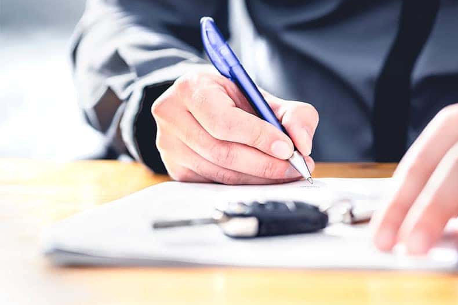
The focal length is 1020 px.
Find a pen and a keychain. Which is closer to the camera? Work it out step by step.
Pen: pixel (244, 83), depth ≈ 80.9 cm
Keychain: pixel (273, 217), depth ≈ 60.1 cm
Depths: 60.1 < 80.9
Closer to the camera: keychain
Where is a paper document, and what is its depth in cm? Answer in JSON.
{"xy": [214, 247], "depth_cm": 58.6}
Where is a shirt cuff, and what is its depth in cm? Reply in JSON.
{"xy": [143, 116], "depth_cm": 89.1}
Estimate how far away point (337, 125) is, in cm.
108.7
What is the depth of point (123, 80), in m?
0.953
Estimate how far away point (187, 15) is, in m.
1.118
